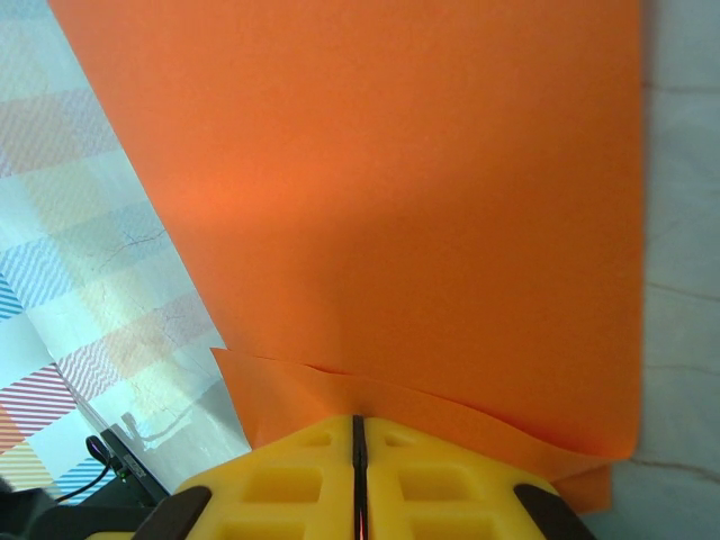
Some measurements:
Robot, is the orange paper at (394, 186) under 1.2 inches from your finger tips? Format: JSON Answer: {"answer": false}
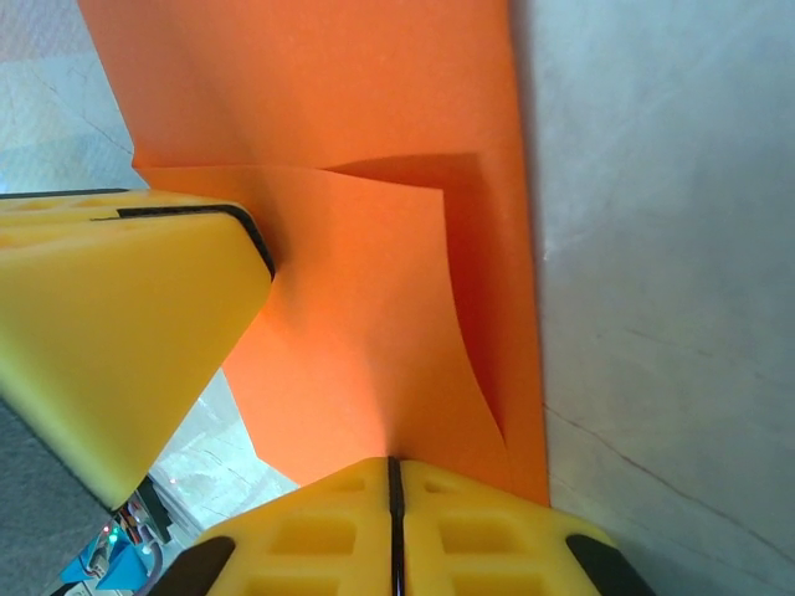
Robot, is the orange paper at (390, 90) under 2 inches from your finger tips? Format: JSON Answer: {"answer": false}
